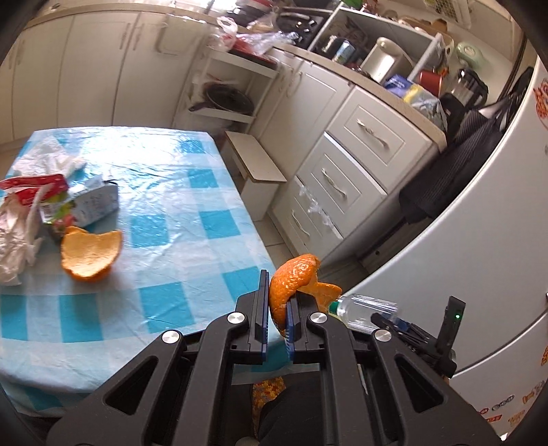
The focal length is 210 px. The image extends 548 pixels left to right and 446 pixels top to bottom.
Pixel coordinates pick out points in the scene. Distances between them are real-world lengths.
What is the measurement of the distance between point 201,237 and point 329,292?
21.8 centimetres

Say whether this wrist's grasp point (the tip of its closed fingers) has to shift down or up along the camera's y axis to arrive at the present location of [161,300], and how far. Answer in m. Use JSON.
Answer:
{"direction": "down", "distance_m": 0.053}

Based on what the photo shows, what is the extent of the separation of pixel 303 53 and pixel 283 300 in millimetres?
1034

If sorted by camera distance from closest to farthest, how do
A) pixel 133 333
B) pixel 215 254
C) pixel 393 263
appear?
pixel 133 333
pixel 215 254
pixel 393 263

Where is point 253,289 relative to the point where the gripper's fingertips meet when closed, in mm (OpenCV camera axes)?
(-25, 53, 142)

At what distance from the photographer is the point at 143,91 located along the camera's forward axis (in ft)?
2.533

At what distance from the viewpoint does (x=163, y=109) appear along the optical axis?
92.2 centimetres

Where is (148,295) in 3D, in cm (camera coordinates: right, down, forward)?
(-14.1, 8.2, 20.1)

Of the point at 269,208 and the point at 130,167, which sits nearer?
the point at 130,167

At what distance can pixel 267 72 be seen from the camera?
0.817m

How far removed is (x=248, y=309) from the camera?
0.084m

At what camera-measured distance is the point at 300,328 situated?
7.2cm

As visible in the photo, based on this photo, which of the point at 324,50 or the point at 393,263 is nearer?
the point at 393,263

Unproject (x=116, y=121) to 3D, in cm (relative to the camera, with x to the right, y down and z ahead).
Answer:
(-84.3, -55.0, 80.7)

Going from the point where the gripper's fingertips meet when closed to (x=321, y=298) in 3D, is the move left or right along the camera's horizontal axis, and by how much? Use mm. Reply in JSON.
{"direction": "right", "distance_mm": 30}

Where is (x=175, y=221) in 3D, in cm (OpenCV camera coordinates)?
(-14.3, -0.3, 28.9)

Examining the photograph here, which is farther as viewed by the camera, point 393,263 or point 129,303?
point 393,263

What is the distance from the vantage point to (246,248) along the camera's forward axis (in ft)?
1.034

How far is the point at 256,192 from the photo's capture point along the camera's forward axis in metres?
0.858

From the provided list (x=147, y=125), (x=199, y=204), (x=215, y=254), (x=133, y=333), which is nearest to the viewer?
(x=133, y=333)

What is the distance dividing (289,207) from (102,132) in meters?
0.745

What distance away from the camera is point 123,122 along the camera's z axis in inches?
33.04

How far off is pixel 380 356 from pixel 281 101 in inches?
40.78

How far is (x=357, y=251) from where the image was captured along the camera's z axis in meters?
1.163

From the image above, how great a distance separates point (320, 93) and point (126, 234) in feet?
2.655

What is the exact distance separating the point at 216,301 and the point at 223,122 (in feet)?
3.273

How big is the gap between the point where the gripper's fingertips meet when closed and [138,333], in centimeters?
16.6
